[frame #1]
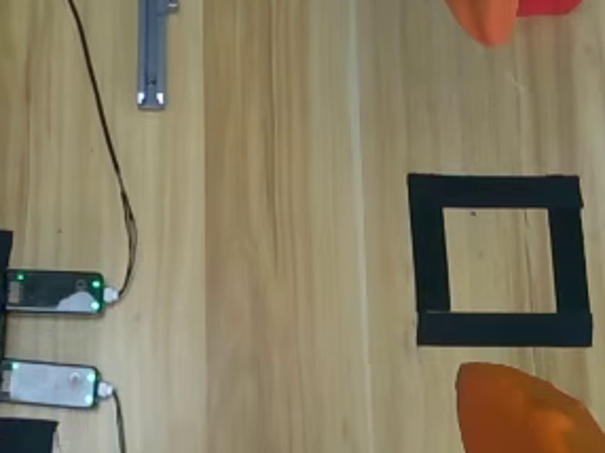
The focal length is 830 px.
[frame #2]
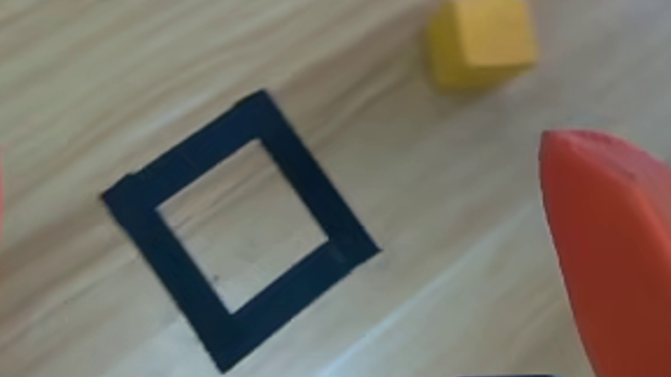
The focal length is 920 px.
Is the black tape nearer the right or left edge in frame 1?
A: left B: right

B

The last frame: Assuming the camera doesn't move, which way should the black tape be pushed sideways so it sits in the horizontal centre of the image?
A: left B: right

B

